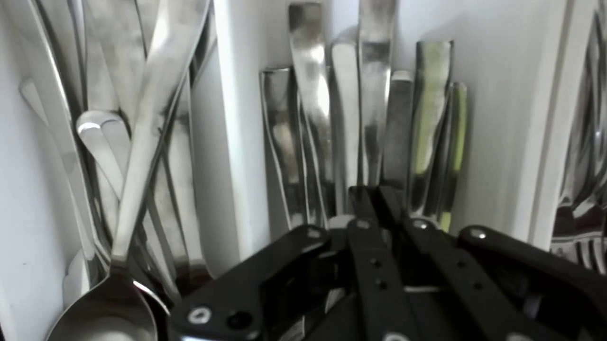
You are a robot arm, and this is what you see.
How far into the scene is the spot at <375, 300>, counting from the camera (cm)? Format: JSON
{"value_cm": 8}
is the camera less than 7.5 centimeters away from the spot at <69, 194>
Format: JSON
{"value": false}
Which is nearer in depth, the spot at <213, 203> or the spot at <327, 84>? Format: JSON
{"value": "spot at <327, 84>"}
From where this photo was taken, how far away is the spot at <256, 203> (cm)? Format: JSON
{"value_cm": 16}
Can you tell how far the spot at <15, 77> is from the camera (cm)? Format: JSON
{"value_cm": 17}
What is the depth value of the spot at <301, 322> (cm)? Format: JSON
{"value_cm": 11}
